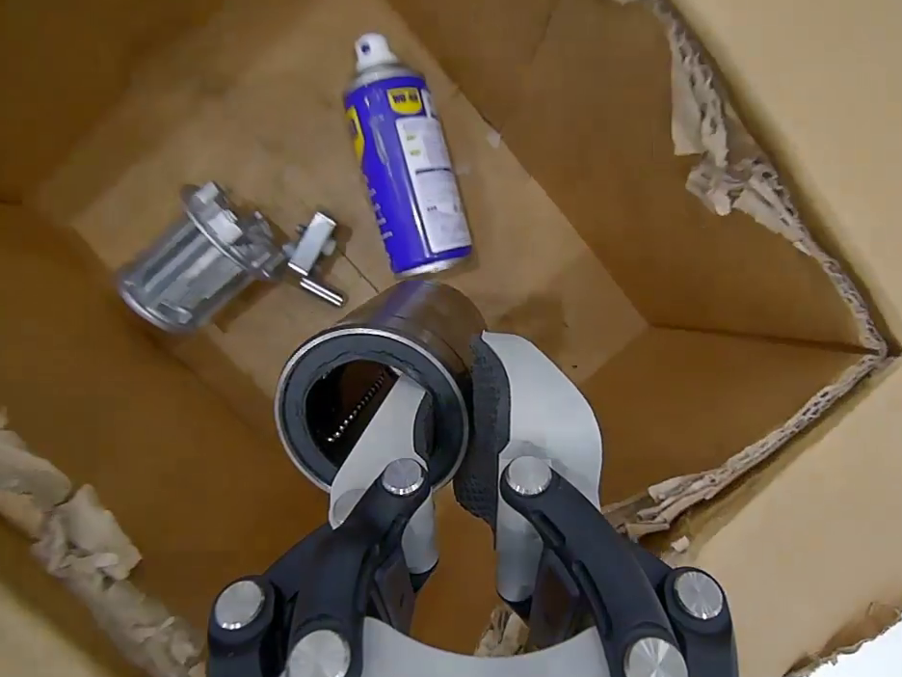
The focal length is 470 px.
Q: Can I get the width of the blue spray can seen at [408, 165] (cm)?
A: 4.4 cm.
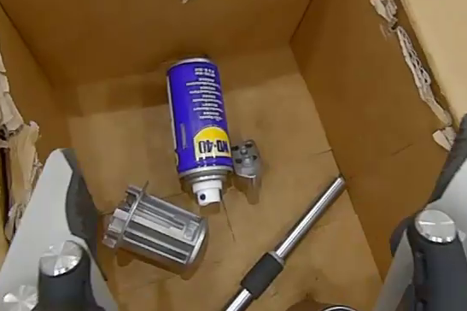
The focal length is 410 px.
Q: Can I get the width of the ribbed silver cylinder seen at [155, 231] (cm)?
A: 4.2 cm.
